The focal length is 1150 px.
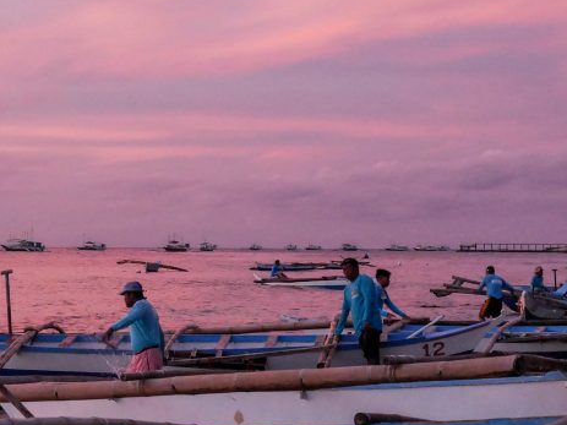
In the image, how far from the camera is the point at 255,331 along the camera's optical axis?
71.7 feet

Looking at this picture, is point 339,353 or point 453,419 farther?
point 339,353

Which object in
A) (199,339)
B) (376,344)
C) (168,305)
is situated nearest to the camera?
(376,344)

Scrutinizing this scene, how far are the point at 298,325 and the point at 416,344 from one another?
2.25m

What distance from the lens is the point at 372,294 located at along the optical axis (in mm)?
17845

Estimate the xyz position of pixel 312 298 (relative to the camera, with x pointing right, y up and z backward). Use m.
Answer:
(1.78, -5.32, -71.86)

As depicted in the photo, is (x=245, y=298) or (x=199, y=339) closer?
(x=199, y=339)

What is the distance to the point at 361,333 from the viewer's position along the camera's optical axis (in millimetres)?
17613

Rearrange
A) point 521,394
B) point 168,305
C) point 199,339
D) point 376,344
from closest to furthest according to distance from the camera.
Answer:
point 521,394
point 376,344
point 199,339
point 168,305

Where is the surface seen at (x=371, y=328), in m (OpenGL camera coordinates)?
(1.32, -1.77, -17.69)

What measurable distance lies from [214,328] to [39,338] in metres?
3.43

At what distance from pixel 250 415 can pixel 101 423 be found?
9.95ft

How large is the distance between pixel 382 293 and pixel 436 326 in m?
5.44

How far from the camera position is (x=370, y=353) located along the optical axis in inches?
704

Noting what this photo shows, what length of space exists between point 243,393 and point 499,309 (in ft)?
66.8

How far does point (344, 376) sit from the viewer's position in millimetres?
12694

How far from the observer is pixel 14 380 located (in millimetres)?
14015

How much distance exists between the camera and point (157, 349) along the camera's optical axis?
1599cm

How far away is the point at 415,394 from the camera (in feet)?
41.1

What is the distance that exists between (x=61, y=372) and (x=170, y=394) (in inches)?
358

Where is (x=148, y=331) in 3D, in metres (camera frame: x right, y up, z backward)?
(-1.87, -1.65, -15.86)

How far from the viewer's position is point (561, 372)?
12327 mm

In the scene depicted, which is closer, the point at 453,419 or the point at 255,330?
the point at 453,419
